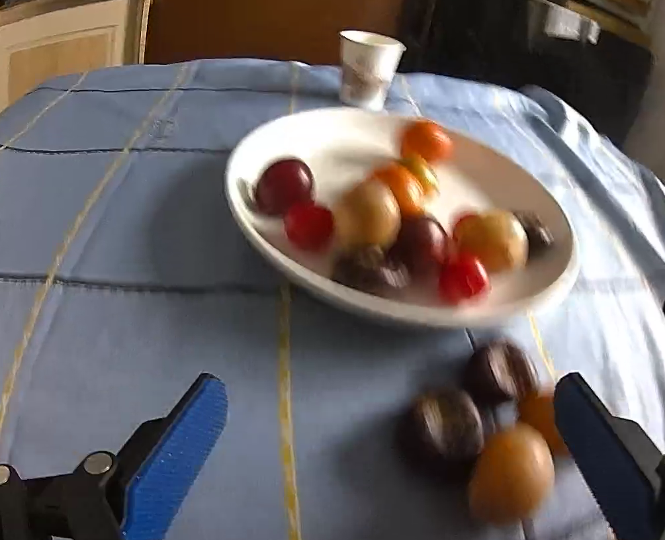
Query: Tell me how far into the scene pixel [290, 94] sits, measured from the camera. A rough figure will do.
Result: About 0.47 m.
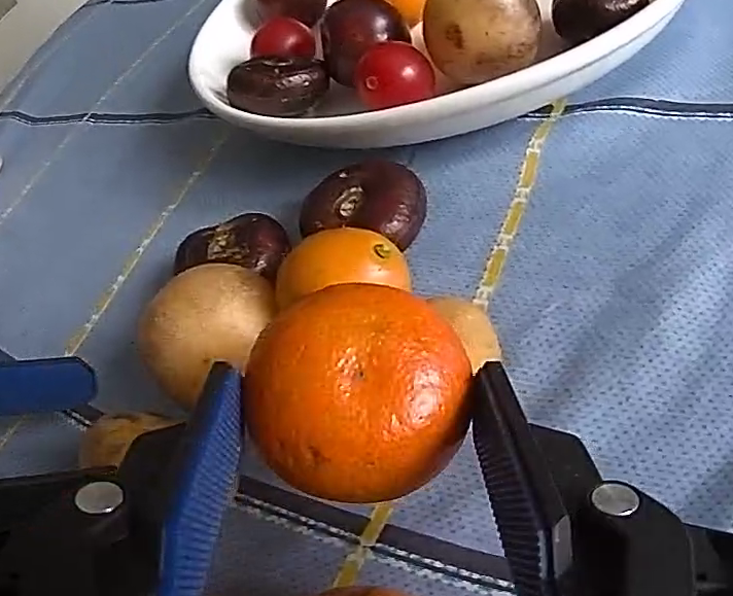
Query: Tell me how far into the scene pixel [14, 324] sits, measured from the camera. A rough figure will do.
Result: About 0.27 m.
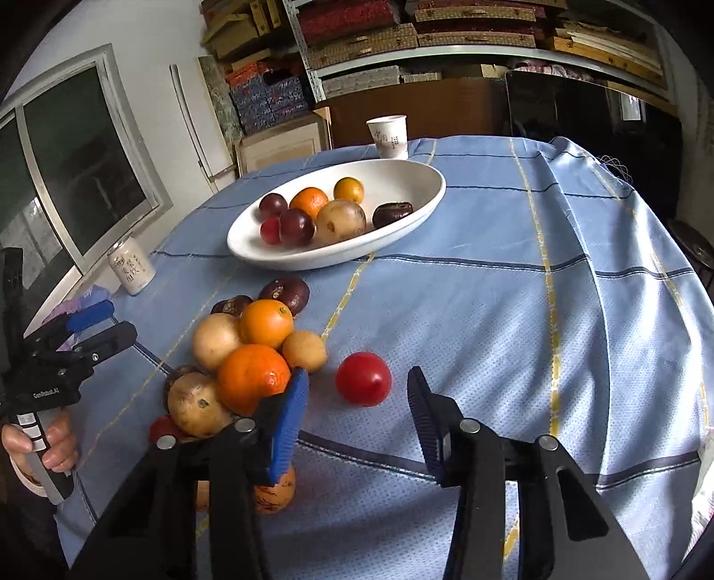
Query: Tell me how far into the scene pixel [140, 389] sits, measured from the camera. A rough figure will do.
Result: About 0.20 m.
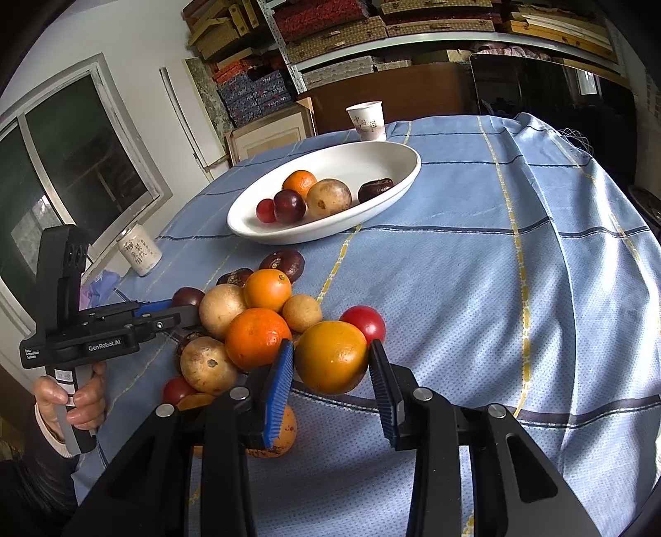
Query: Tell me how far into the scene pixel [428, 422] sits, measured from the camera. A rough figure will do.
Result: About 0.06 m.
